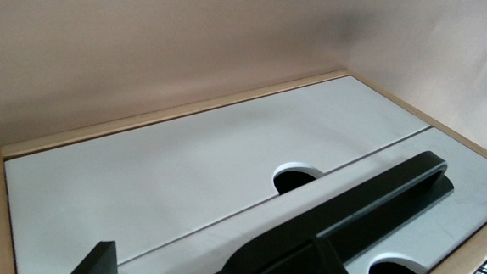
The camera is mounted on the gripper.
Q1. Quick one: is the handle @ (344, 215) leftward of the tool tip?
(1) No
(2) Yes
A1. 1

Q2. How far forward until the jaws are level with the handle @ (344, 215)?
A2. 1.4 centimeters

